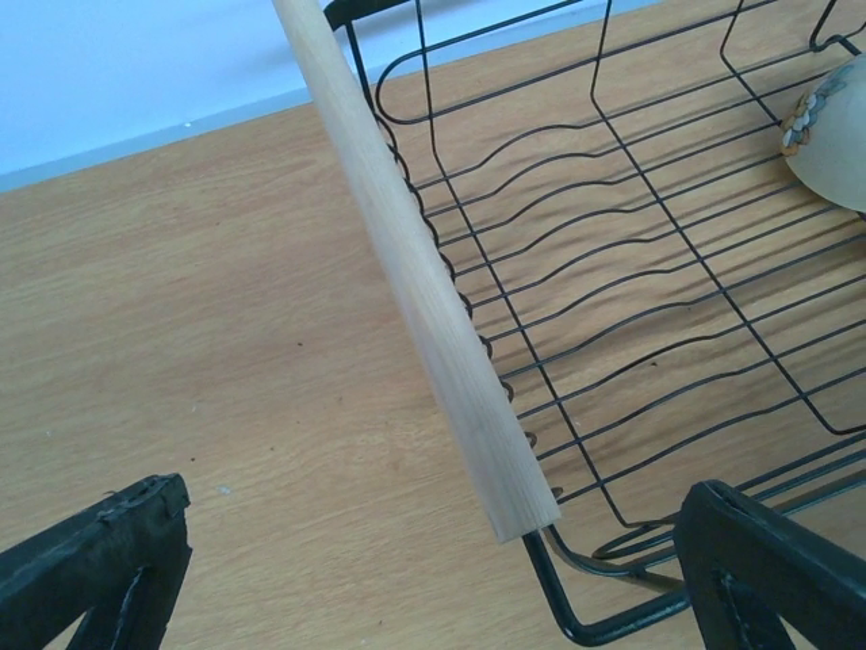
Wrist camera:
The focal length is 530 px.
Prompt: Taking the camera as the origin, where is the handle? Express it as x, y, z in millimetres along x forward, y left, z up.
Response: (129, -22, -44)

